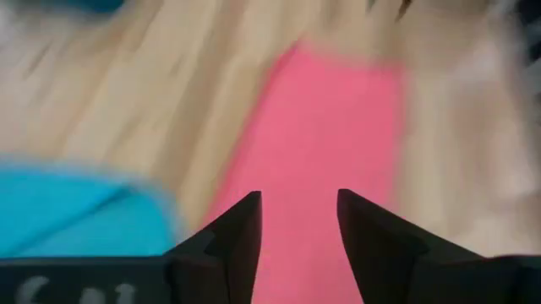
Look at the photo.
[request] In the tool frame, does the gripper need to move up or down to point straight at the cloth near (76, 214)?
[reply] Down.
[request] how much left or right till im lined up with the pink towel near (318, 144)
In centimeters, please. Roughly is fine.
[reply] Right by 3 centimeters.
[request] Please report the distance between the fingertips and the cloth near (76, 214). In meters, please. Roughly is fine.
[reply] 0.21 meters.
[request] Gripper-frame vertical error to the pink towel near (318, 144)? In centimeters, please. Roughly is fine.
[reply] Down by 3 centimeters.
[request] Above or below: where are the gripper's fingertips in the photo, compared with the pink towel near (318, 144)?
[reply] Below.
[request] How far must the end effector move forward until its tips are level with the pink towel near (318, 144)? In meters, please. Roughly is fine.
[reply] 0.17 meters.
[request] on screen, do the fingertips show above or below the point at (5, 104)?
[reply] Below.
